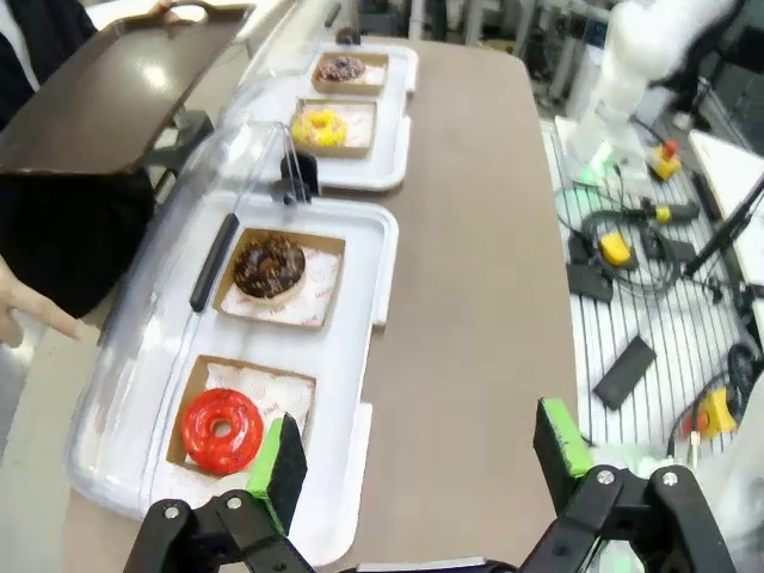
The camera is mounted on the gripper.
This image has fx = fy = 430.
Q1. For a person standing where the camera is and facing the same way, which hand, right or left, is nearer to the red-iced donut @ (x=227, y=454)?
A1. left

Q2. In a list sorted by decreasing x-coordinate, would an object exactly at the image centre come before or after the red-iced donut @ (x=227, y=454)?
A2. before

